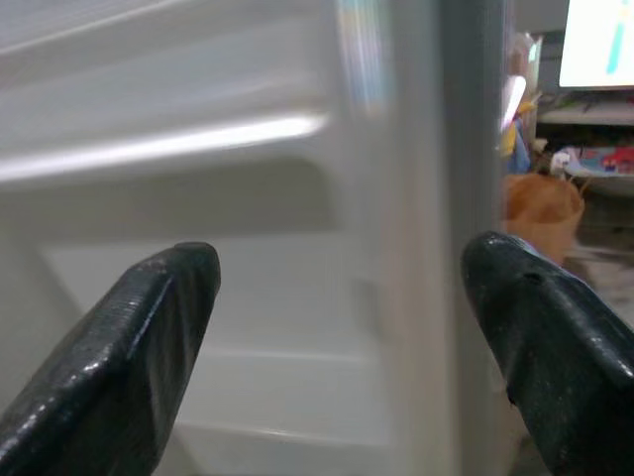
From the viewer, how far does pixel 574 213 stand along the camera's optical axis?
942mm

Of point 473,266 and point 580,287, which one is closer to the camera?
point 580,287

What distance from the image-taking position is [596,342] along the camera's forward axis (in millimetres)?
61

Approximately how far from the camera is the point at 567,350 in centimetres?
6.4

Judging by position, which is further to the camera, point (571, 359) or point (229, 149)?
point (229, 149)

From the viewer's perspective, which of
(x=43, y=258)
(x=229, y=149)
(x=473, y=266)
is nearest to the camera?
(x=473, y=266)

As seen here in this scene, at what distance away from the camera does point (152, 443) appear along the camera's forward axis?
0.227 ft

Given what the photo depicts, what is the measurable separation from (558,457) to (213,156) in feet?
0.56

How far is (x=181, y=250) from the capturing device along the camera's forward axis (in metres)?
0.09

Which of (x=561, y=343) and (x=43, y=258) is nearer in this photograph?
(x=561, y=343)

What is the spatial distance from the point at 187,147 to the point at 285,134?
0.05 metres

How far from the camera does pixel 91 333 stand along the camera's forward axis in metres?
0.06

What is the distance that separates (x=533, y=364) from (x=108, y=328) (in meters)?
0.07

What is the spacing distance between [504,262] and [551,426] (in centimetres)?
3.2

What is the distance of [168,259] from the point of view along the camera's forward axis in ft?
0.26

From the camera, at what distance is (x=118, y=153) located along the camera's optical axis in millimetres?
202

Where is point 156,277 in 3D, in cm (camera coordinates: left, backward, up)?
(3.0, -7.2, -0.7)

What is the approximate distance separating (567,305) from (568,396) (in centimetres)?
1.4

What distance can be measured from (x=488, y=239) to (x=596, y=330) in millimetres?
38

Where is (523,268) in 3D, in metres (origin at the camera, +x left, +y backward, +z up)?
(-0.040, -0.080, -0.006)

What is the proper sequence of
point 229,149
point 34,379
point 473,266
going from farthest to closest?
point 229,149 → point 473,266 → point 34,379

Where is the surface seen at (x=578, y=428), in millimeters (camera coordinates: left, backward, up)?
(-40, -63, -30)

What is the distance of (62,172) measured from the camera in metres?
0.22
